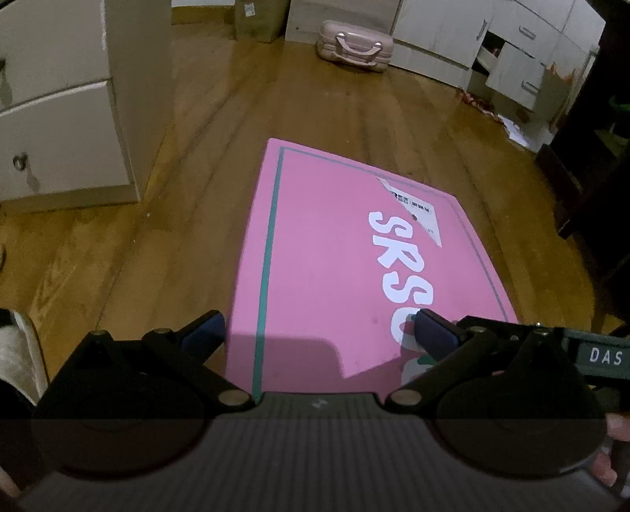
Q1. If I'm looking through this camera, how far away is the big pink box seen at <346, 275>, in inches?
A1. Approx. 6.3 inches

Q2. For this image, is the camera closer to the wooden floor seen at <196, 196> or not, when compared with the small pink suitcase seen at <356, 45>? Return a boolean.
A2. True

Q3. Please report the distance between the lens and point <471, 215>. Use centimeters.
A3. Approx. 52.2 centimeters

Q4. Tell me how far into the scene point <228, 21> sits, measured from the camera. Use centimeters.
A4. Approx. 116.4 centimeters

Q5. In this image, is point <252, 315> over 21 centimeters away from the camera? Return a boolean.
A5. False

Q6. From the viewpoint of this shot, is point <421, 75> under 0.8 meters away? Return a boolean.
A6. False

